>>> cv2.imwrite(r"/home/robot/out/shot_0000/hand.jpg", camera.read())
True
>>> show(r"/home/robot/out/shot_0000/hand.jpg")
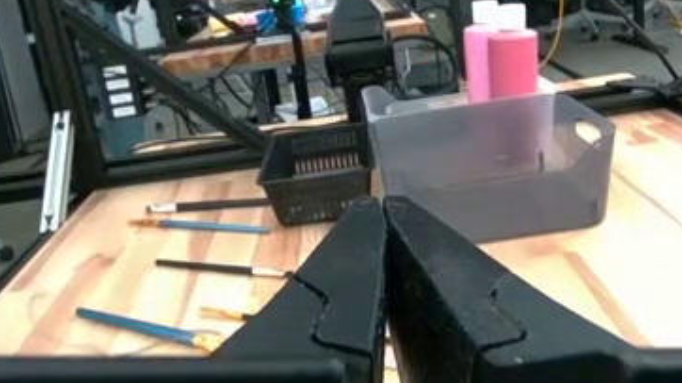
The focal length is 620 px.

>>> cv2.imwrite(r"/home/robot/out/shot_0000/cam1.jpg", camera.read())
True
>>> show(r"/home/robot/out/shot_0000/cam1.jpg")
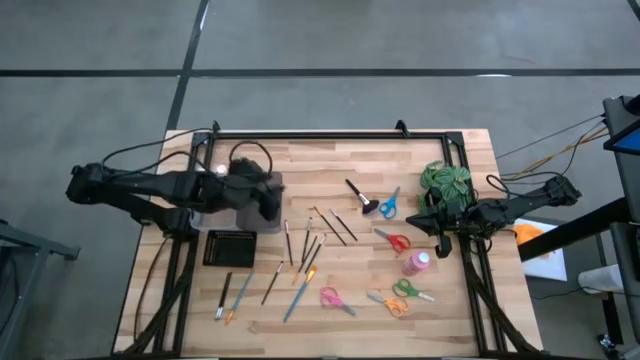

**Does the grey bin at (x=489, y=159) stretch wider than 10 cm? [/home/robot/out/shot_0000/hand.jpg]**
yes

